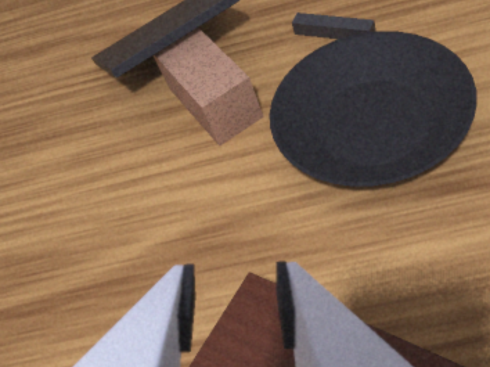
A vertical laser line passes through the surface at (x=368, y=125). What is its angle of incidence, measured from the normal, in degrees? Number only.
0
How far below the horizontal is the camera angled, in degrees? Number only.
51
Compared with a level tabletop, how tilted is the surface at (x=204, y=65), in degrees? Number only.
0
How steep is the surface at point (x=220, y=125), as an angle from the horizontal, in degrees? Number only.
90
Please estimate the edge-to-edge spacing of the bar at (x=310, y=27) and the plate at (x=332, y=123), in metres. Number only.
0.018
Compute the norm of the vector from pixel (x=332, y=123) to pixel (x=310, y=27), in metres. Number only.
0.101
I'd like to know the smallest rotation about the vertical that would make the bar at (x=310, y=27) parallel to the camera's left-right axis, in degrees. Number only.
24
